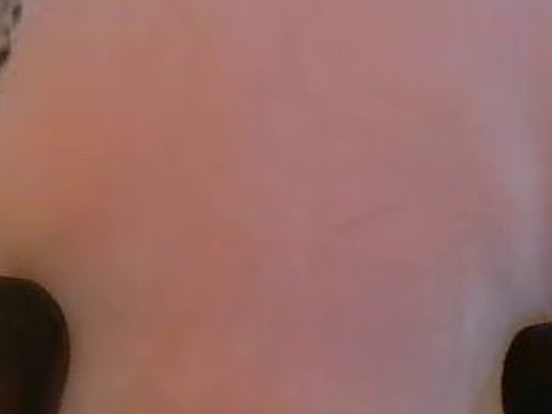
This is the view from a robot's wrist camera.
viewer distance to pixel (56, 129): 11 centimeters.
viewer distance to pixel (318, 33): 11 centimeters.
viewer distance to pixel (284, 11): 11 centimeters.
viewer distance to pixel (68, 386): 9 centimeters.
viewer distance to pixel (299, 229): 10 centimeters.
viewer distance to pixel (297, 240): 10 centimeters.
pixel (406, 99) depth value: 10 centimeters.
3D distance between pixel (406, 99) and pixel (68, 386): 6 centimeters.
